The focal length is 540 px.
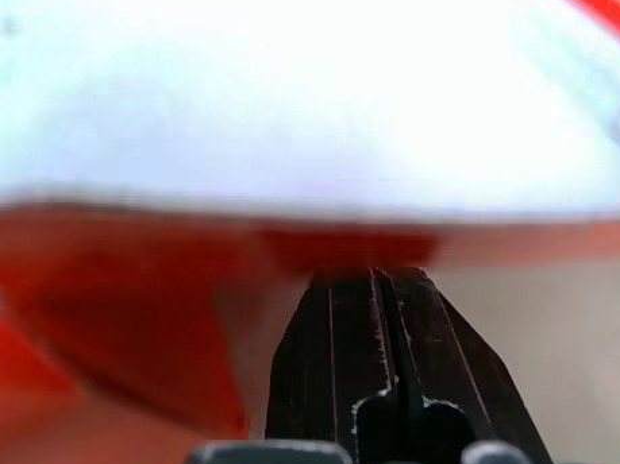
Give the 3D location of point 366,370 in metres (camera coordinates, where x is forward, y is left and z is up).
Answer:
(0.063, -0.007, -0.016)

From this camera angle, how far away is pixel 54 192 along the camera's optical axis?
6.8 centimetres

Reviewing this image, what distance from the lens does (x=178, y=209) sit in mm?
75

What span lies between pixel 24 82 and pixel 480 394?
0.075 m

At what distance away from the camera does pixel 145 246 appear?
0.250 feet

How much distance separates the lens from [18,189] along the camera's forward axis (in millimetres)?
66

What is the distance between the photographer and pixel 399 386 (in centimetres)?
6.3

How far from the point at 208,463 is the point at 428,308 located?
1.46 inches

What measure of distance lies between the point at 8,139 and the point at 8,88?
0.011 metres

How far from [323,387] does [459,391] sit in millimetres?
16

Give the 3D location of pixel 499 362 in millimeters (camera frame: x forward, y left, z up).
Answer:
(67, -24, -17)

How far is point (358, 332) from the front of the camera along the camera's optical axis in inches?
2.71

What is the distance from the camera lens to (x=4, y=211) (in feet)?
0.215

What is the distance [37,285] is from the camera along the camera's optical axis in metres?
0.075

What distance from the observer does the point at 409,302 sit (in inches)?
2.90

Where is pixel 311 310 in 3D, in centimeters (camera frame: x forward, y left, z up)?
(7.4, 0.0, -1.1)
